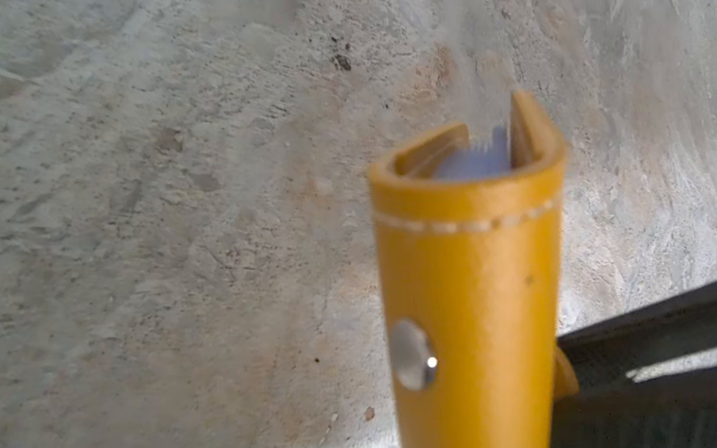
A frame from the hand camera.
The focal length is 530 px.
What is the depth value of pixel 14,207 (cm)? Digits only. 14.0
Find which of pixel 316,34 and pixel 467,358 lies farther from the camera. pixel 316,34
Estimate the distance from the camera to pixel 608,28. In cm, please. Digits only. 27.0
So how far away from us is pixel 623,15 in this picture (cm)? Digits only. 27.9
i need the depth for pixel 653,447
In cm, please. Digits only. 7.6
